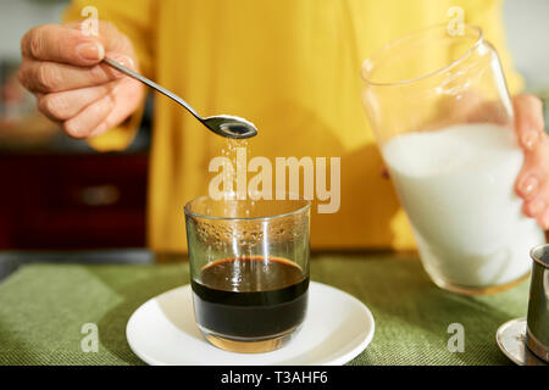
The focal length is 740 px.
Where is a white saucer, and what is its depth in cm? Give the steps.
Location: (306, 347)
Edges: (126, 335), (372, 330)
Apparent size = √((372 - 126)² + (335 - 330)²) = 246 px
Actual size ≈ 14.4 cm
Distance from the camera = focal length × actual size / apparent size = 740 × 14.4 / 246 = 43.3 cm
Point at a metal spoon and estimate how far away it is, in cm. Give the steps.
Location: (210, 122)
Edges: (103, 60), (254, 135)
Apparent size = √((254 - 103)² + (135 - 60)²) = 169 px
Actual size ≈ 10.7 cm
Distance from the camera = focal length × actual size / apparent size = 740 × 10.7 / 169 = 46.9 cm
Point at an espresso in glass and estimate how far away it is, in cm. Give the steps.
Location: (249, 271)
Edges: (244, 201), (254, 351)
Apparent size = √((254 - 244)² + (351 - 201)²) = 150 px
Actual size ≈ 8.5 cm
Distance from the camera = focal length × actual size / apparent size = 740 × 8.5 / 150 = 41.9 cm
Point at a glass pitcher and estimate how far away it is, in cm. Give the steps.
Location: (453, 156)
Edges: (416, 32), (492, 290)
Apparent size = √((492 - 416)² + (290 - 32)²) = 269 px
Actual size ≈ 16.9 cm
Distance from the camera = focal length × actual size / apparent size = 740 × 16.9 / 269 = 46.5 cm
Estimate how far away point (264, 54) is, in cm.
67.4
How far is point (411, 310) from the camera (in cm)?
48.2
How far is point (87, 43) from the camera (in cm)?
47.9
